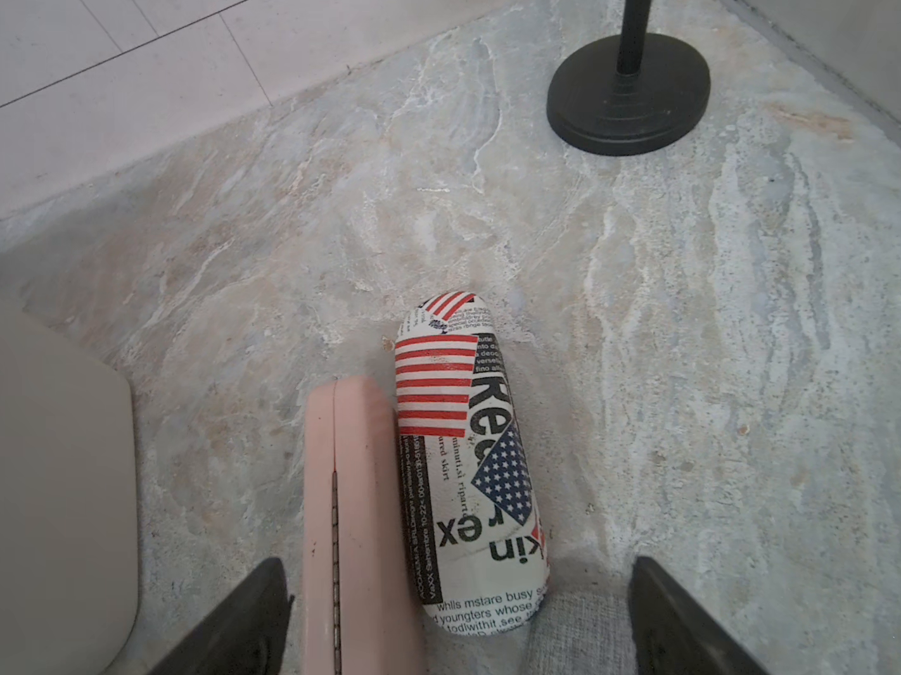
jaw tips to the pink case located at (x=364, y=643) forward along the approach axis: 24 millimeters
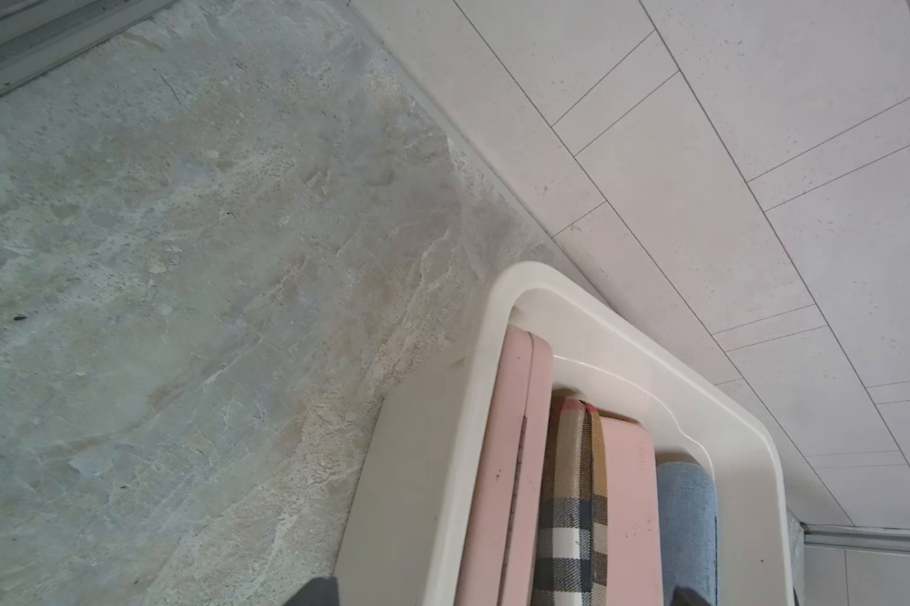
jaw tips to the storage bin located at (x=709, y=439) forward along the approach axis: 218 millimeters
